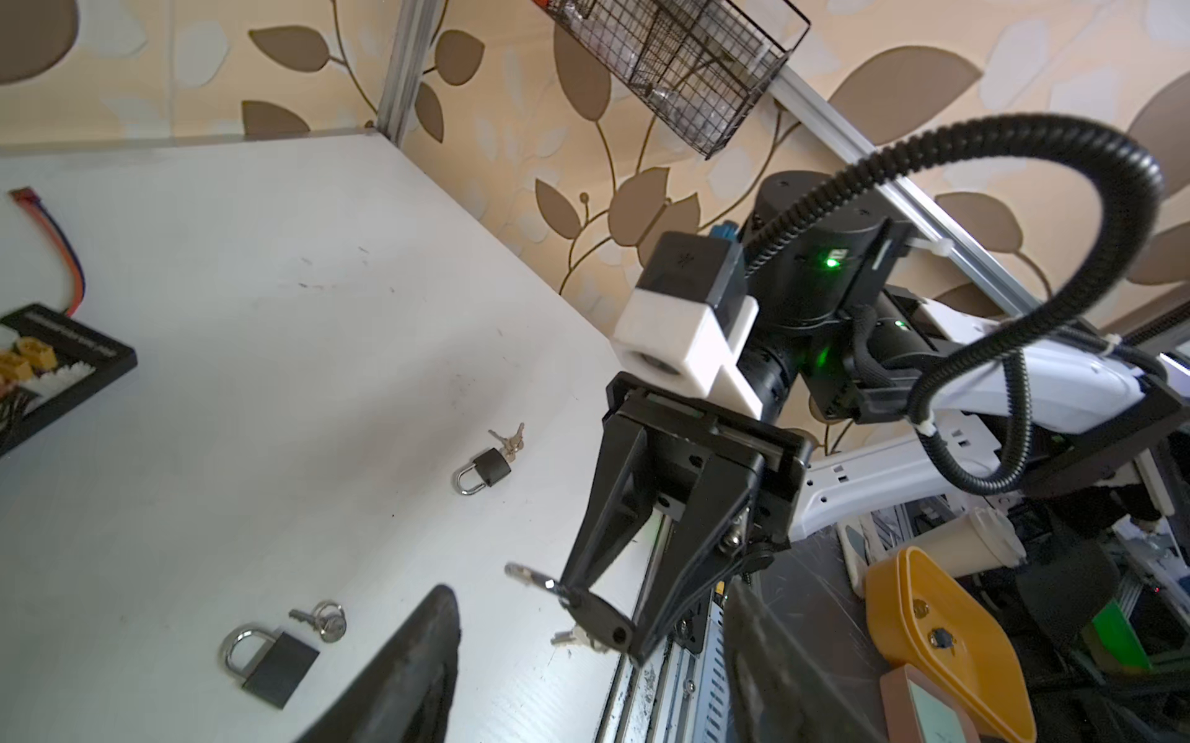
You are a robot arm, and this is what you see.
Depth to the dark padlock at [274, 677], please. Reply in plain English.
Roughly 26.4 cm from the viewpoint.
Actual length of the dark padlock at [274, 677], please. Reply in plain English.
Somewhere around 5.3 cm.
